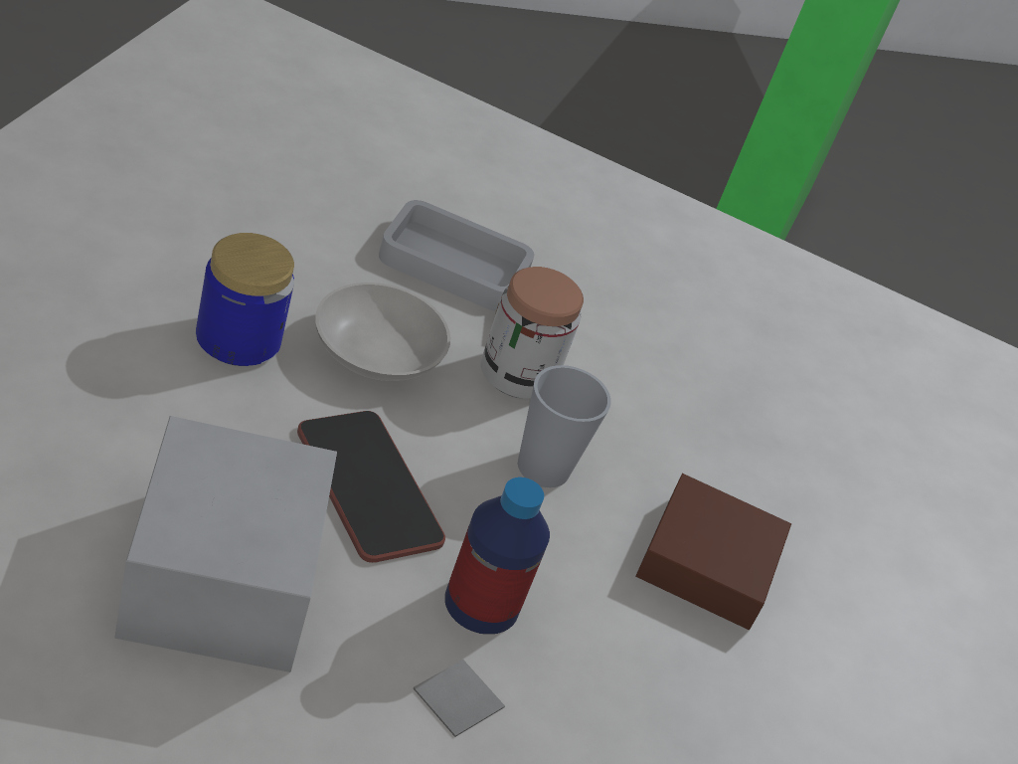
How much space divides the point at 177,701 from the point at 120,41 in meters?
2.554

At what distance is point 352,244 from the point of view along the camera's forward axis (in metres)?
1.535

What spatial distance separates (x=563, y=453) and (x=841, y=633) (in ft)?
0.912

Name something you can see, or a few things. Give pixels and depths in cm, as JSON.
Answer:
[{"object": "tray", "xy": [452, 253], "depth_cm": 156.1}, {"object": "jar", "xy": [531, 329], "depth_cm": 137.3}]

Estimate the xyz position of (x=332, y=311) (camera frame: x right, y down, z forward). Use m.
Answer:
(-0.160, -0.064, 1.429)

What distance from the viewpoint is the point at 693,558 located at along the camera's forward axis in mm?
1290

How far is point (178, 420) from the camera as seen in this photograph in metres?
1.183

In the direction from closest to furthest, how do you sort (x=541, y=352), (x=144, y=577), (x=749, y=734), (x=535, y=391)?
(x=144, y=577), (x=749, y=734), (x=535, y=391), (x=541, y=352)

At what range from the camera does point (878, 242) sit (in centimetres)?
358.5

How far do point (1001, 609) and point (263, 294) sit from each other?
70.0cm

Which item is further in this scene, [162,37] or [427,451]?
[162,37]

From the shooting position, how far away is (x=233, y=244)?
1.335 meters

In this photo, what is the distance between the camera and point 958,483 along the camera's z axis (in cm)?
150.4

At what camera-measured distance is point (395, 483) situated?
1.303 metres

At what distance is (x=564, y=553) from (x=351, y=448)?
0.198m

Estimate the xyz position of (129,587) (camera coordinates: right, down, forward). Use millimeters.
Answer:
(-263, 143, 1094)

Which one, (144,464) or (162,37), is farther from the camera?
(162,37)

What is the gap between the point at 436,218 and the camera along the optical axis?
5.157ft
